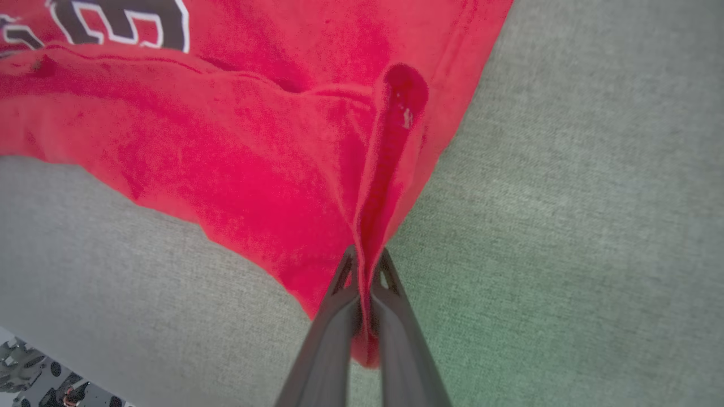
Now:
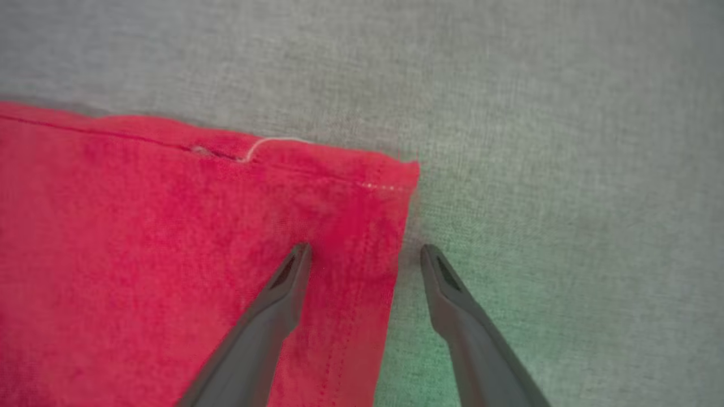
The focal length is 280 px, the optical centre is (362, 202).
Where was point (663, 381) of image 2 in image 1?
out of view
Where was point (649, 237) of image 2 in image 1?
out of view
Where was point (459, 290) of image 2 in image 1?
on the gripper
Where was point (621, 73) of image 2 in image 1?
out of view
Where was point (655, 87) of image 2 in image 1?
out of view
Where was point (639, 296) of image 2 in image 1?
out of view
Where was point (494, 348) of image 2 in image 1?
on the gripper
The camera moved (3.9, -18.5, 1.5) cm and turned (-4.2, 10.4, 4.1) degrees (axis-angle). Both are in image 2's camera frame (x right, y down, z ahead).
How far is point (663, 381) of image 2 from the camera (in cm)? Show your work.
Match in image 1: out of view, so can't triangulate
Depth ≈ 10.9 cm
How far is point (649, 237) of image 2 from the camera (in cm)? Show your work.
Match in image 1: out of view, so can't triangulate
Depth ≈ 11.1 cm
